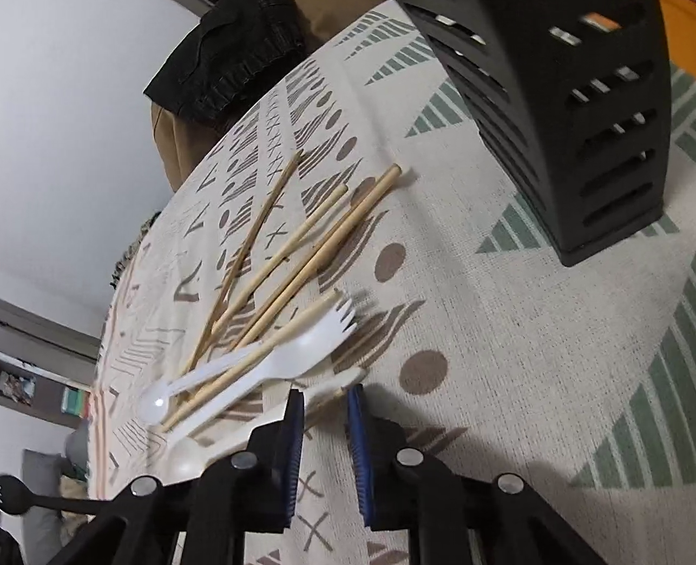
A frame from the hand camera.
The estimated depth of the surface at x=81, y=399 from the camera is 103.7 inches.
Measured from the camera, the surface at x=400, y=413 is 4.2 inches away.
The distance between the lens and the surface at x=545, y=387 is 3.2 inches.
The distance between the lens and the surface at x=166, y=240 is 14.9 inches.
